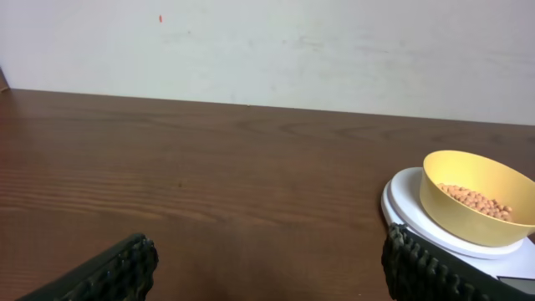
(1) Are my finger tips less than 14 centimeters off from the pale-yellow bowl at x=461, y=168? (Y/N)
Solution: N
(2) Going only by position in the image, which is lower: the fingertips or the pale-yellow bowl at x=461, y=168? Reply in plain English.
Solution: The fingertips are lower in the image.
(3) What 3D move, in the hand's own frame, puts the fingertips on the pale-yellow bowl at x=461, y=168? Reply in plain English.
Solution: In the end effector's own frame, reaching the pale-yellow bowl at x=461, y=168 takes a move of 9.3 inches right, 3.6 inches down and 8.5 inches forward.
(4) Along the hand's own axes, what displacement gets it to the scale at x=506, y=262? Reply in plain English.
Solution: In the end effector's own frame, reaching the scale at x=506, y=262 takes a move of 9.3 inches right, 5.7 inches down and 4.8 inches forward.
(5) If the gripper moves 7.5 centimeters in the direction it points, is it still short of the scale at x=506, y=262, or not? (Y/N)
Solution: Y
